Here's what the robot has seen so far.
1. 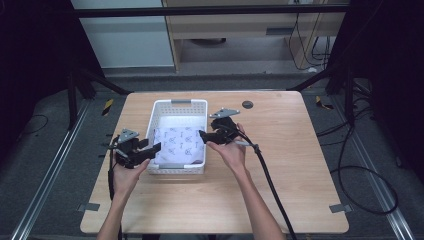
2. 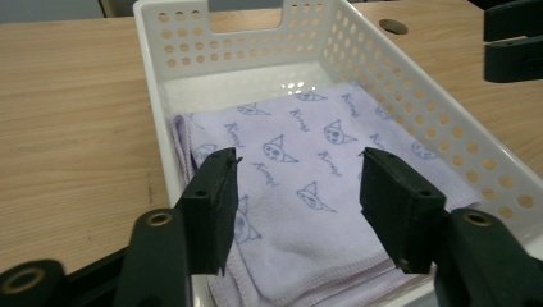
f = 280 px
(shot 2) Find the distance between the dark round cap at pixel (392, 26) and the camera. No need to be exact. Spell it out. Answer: forty-five centimetres
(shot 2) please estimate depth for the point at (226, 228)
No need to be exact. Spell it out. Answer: eight centimetres
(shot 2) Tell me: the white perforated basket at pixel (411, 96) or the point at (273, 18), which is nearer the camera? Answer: the white perforated basket at pixel (411, 96)
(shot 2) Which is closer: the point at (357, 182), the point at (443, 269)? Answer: the point at (443, 269)
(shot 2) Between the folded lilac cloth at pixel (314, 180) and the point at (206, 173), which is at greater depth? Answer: the folded lilac cloth at pixel (314, 180)
